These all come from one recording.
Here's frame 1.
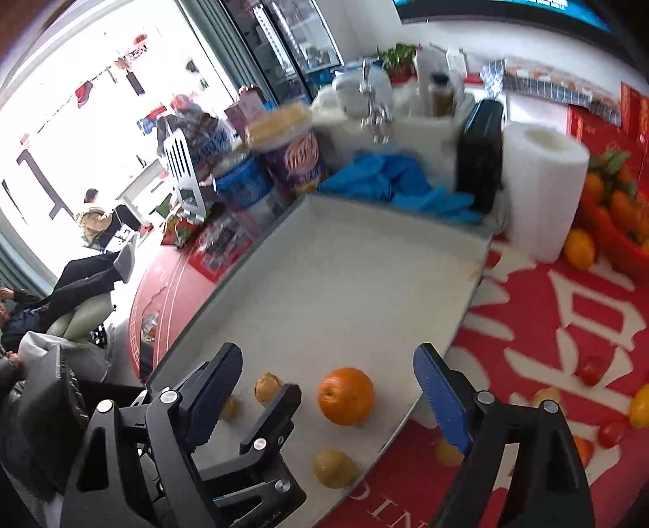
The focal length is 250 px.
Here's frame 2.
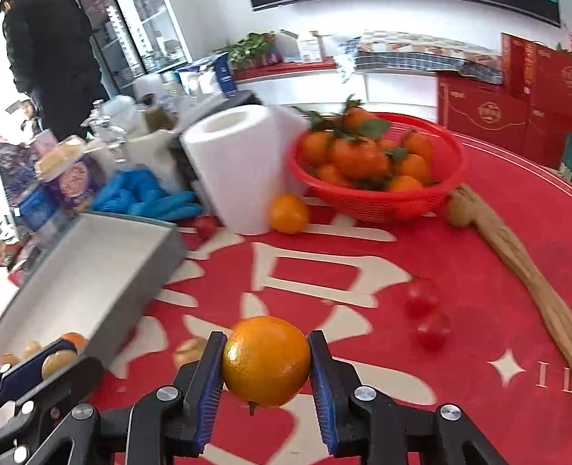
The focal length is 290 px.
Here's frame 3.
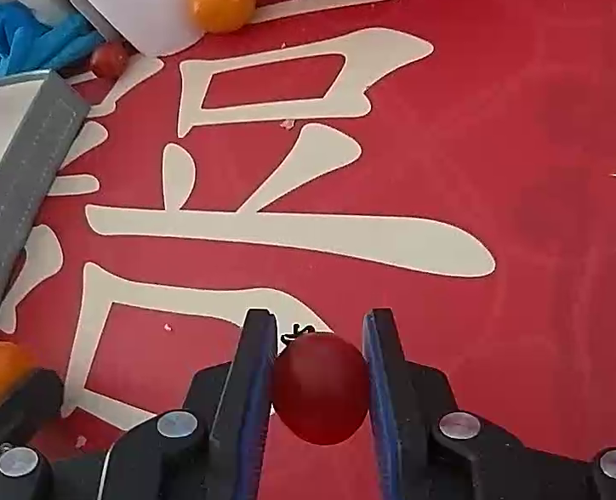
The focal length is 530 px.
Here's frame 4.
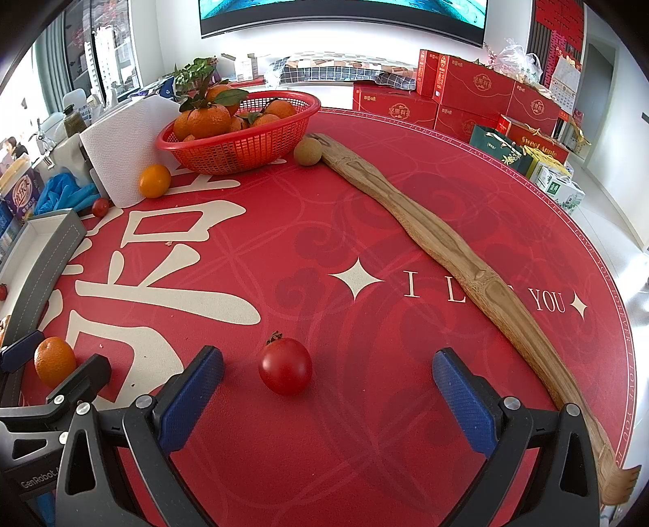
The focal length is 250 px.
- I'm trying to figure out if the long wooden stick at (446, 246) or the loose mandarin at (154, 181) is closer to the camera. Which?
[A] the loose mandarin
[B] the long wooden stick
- B
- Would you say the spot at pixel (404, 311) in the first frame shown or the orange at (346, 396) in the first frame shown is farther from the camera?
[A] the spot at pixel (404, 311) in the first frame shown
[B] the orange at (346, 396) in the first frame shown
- A
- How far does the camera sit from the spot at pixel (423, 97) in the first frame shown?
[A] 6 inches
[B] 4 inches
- A
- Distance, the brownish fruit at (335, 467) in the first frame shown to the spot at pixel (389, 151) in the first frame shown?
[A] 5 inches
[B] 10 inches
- B
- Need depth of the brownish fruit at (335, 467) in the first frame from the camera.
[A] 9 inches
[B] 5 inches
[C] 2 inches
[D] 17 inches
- B
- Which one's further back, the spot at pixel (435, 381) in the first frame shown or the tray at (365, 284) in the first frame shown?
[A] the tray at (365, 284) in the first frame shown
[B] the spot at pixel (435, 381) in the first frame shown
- A
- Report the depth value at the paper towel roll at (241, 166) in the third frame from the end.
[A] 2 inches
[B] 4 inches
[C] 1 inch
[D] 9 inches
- D
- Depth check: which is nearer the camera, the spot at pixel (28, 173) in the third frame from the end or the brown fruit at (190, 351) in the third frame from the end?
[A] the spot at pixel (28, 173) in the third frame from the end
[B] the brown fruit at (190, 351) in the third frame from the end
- B
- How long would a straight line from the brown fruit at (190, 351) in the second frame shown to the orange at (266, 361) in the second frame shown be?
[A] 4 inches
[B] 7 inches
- A
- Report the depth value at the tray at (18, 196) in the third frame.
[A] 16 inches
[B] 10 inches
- B
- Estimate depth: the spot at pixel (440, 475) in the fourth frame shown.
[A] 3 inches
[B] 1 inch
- A
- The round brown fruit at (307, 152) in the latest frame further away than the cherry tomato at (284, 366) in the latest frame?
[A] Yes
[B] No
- A
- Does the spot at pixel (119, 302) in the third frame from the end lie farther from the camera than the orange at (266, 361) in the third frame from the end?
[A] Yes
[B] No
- A
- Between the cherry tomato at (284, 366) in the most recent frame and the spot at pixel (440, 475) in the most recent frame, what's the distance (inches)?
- 3 inches
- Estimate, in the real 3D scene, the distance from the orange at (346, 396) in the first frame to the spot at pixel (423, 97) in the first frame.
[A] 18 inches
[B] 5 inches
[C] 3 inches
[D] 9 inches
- D
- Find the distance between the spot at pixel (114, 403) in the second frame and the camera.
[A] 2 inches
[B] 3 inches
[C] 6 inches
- C
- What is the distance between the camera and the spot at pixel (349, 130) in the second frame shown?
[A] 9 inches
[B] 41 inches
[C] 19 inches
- A
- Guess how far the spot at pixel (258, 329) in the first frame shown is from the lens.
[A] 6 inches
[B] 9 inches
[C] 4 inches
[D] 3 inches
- B
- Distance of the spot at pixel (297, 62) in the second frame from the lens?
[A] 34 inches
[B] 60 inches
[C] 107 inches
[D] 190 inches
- B
